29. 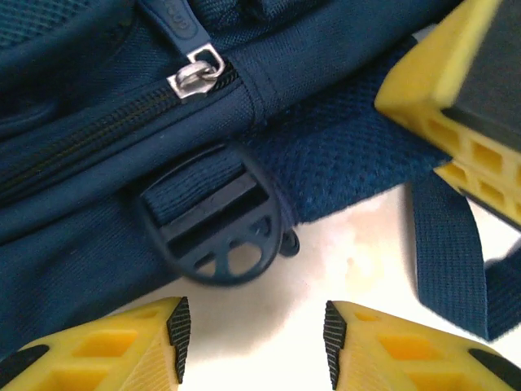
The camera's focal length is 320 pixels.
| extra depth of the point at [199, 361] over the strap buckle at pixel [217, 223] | 36 millimetres. |
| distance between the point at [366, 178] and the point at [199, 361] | 87 millimetres. |
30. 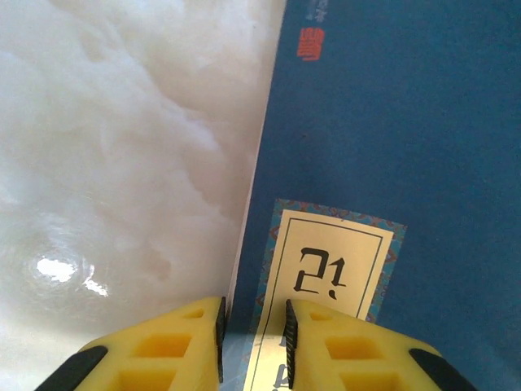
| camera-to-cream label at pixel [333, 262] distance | 90 millimetres. |
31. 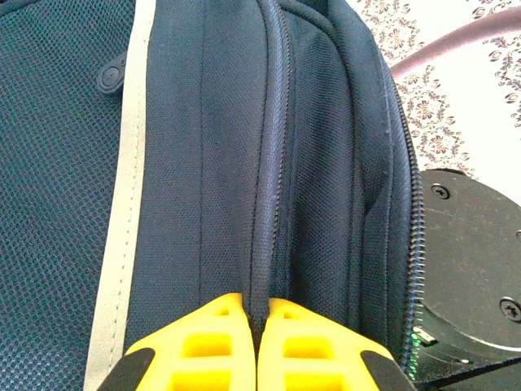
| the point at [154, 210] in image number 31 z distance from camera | 129 millimetres. |
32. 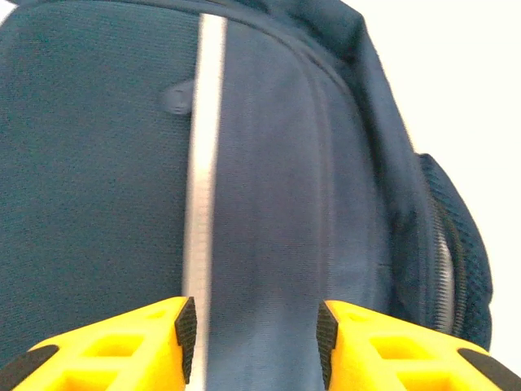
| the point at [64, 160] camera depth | 133 millimetres. |
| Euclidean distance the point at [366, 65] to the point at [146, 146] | 120 millimetres. |
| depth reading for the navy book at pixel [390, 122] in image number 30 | 85 millimetres. |
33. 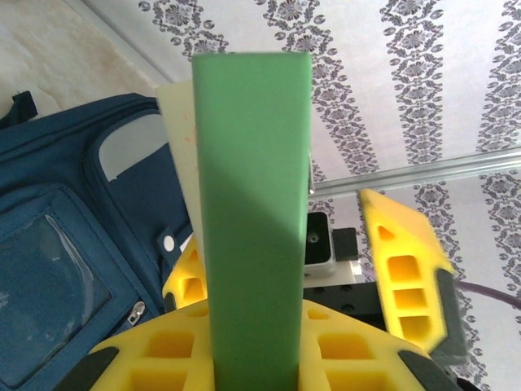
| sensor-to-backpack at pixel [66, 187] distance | 222 millimetres. |
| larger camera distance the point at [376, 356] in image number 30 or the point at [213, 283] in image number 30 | The point at [213, 283] in image number 30. |
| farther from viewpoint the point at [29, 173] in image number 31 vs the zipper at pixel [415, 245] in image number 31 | The point at [29, 173] in image number 31. |
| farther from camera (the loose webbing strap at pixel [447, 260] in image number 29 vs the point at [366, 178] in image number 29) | The loose webbing strap at pixel [447, 260] in image number 29. |
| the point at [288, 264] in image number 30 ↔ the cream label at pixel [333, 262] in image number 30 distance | 13 millimetres. |
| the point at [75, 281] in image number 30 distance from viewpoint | 86 millimetres. |
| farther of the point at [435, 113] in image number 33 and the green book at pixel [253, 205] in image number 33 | The point at [435, 113] in image number 33. |
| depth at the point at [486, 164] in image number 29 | 73 millimetres. |
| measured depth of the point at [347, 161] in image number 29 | 91 millimetres. |
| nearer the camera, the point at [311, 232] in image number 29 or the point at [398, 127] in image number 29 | The point at [398, 127] in image number 29. |
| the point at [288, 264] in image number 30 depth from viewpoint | 89 millimetres. |
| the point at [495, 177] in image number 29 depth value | 75 millimetres. |
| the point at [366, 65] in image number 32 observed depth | 169 millimetres. |
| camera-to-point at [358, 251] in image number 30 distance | 91 millimetres. |
